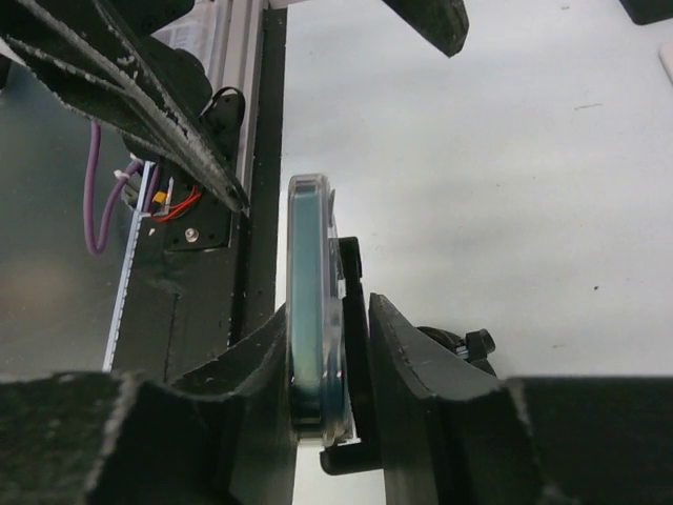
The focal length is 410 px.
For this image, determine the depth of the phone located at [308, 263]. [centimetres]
10.9
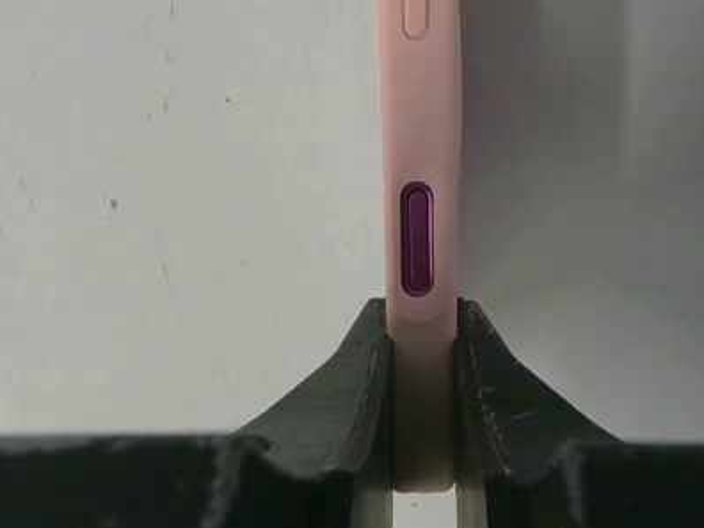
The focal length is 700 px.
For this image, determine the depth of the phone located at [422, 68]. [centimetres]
10.1
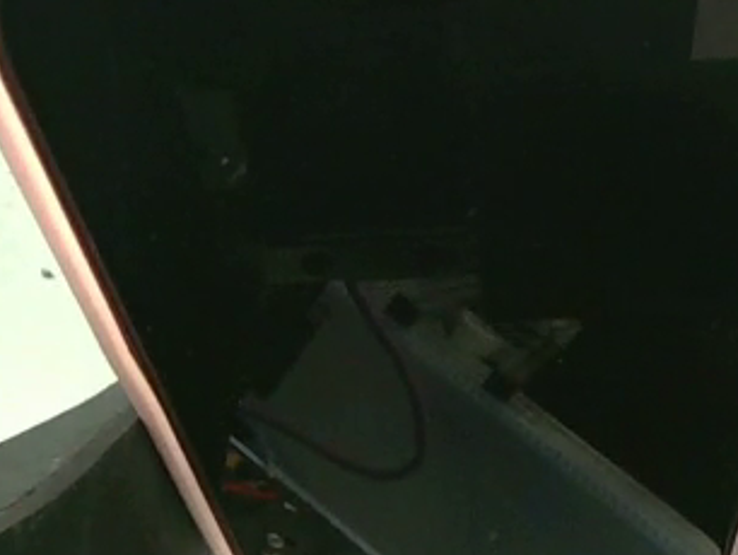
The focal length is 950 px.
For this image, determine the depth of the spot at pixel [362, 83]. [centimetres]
8.5
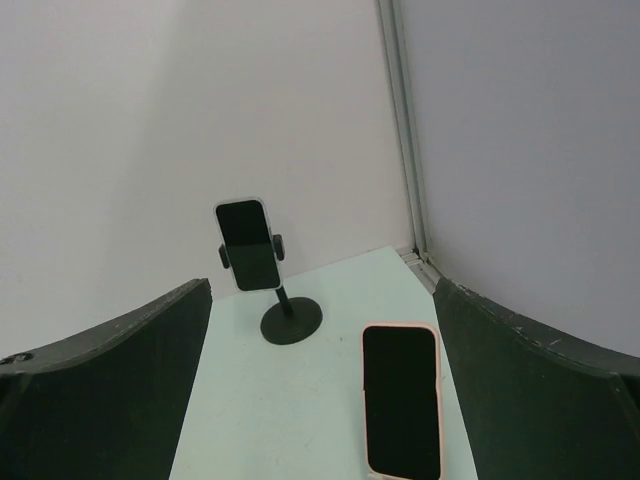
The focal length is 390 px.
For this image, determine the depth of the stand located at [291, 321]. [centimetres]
67.8
